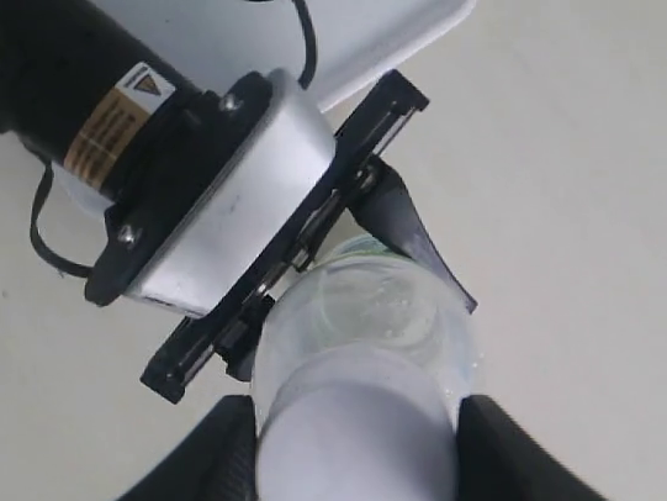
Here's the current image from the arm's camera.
hand lateral shift for the white tray @ (371, 30) (inches): 0.5 right
end effector to the white tray @ (371, 30) axial (inches): 10.7
Wrist camera up/down from the tool axis toward the white tray @ (371, 30): up
